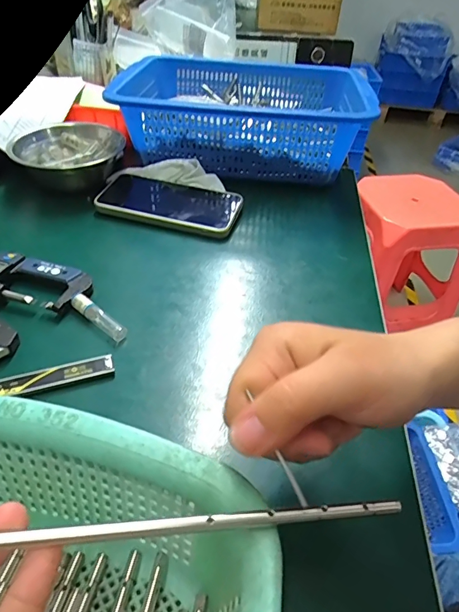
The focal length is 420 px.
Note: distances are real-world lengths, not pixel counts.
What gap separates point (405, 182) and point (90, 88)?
1.04m

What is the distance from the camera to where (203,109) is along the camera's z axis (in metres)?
0.46

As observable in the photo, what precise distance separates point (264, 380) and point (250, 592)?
0.245ft

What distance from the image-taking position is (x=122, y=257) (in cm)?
40.9

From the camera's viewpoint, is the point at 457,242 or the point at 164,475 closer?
the point at 164,475

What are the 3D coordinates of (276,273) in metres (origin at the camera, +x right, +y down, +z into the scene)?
(0.045, -0.031, 0.400)

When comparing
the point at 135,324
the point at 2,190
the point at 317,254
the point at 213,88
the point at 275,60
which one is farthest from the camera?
the point at 275,60

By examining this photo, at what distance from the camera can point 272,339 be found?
18.1 centimetres

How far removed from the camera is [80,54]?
0.65 meters

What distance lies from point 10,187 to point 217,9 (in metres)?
0.45

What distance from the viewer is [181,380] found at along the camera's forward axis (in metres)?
0.30

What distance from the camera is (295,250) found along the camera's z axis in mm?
434

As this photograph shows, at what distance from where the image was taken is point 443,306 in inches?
52.36

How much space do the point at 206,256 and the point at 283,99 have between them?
37.7 cm

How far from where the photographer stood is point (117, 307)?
36.2 cm

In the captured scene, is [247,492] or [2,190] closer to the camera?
[247,492]

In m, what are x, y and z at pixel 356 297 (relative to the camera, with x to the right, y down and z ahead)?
(0.115, -0.007, 0.380)

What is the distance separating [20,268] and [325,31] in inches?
64.66

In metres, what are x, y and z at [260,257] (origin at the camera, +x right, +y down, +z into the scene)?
(0.031, -0.048, 0.420)

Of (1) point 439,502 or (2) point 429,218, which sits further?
(2) point 429,218

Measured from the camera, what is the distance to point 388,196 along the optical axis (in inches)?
49.12

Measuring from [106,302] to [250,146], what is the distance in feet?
0.86

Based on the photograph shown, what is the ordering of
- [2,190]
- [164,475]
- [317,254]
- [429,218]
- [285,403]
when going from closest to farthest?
[285,403] → [164,475] → [317,254] → [2,190] → [429,218]
